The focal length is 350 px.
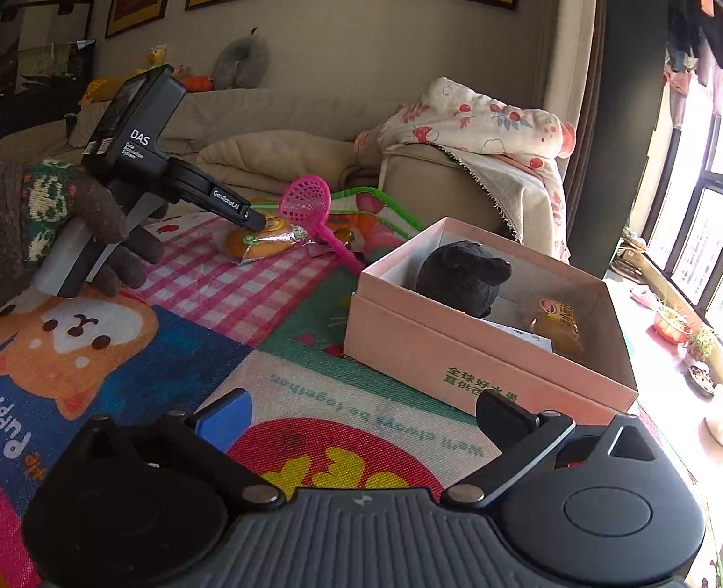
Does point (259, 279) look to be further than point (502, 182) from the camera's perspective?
No

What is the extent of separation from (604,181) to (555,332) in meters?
0.80

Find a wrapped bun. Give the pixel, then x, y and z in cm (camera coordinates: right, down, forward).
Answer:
(264, 241), at (-9.9, -5.4, 34.5)

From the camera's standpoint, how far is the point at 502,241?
13.64 inches

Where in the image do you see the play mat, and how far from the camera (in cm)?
(282, 321), 27.6 cm

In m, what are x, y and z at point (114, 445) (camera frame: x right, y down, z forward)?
(-0.060, 0.036, 0.062)

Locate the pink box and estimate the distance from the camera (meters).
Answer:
[451,339], 0.203 meters

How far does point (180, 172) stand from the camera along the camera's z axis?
20.7cm

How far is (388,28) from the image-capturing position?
105.9 centimetres

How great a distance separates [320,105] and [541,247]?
0.94m

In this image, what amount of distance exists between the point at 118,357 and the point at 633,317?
244.9 centimetres

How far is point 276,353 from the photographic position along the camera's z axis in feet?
0.80

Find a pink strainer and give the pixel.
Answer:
(306, 204)

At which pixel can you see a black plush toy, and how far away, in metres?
(465, 279), 0.267 metres

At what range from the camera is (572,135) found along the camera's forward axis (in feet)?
1.47

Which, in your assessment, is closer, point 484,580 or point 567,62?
point 484,580

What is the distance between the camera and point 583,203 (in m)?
0.81

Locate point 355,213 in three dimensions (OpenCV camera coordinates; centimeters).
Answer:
(-0.8, -12.0, 50.9)

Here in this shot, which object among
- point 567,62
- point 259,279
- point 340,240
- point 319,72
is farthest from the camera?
point 319,72

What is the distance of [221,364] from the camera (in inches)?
8.74

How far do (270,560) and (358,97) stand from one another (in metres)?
1.42

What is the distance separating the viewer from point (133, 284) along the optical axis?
0.785ft
